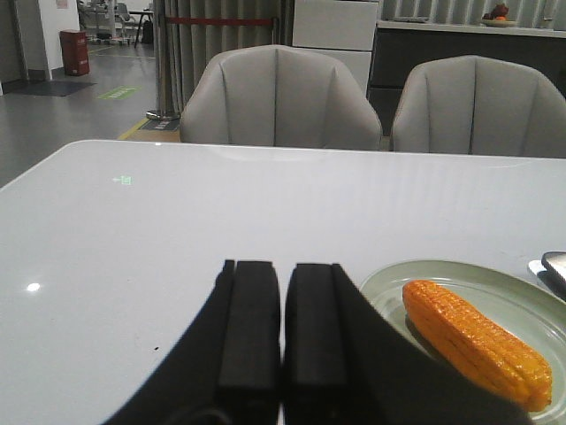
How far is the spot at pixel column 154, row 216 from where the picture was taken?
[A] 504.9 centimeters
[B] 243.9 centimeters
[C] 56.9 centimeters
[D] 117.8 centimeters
C

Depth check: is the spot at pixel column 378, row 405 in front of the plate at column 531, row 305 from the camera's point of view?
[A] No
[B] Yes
B

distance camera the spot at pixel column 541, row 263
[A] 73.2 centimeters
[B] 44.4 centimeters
B

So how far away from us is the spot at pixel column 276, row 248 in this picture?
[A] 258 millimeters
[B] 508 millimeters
B

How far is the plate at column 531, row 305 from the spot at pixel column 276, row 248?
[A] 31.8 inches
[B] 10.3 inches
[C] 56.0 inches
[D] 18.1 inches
B

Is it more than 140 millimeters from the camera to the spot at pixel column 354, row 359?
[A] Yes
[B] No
B

